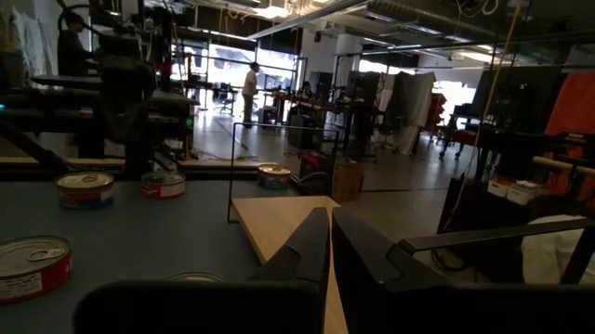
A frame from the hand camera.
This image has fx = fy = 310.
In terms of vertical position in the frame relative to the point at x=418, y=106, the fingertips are further down.
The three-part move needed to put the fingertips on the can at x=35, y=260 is 11.7 inches left, 6.0 inches down and 6.9 inches forward.
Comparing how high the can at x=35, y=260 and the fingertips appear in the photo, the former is lower.
